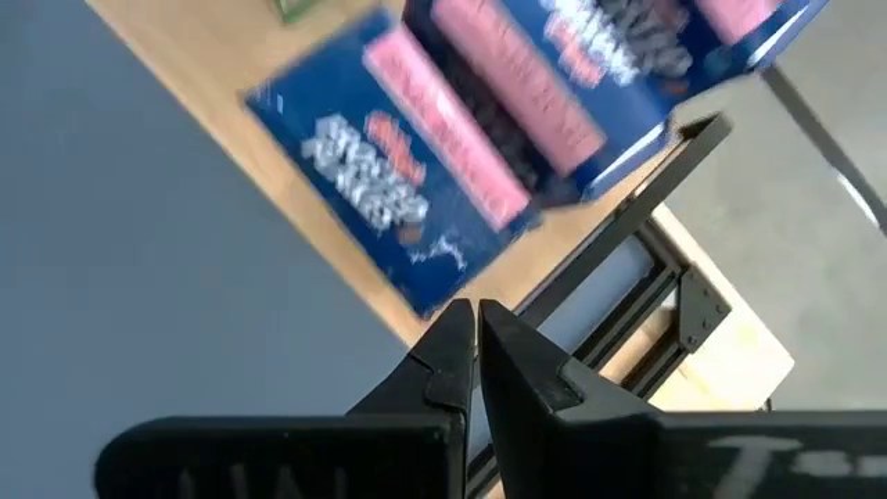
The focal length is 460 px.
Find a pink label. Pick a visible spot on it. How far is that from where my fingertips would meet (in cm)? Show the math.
Where the fingertips would meet: pixel (487, 329), depth: about 10.9 cm
Pink label: pixel (395, 60), depth: about 11.1 cm
Ahead = object depth - fingertip depth = 11.1 - 10.9 = 0.2 cm
Right of the fingertips: about -2.2 cm
Down from the fingertips: about -6.5 cm
Total distance = sqrt(ahead^2 + right^2 + down^2) = sqrt(0.2^2 + (-2.2)^2 + (-6.5)^2) = 6.9 cm
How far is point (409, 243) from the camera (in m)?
0.112
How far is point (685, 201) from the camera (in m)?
1.302
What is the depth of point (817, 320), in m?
1.371
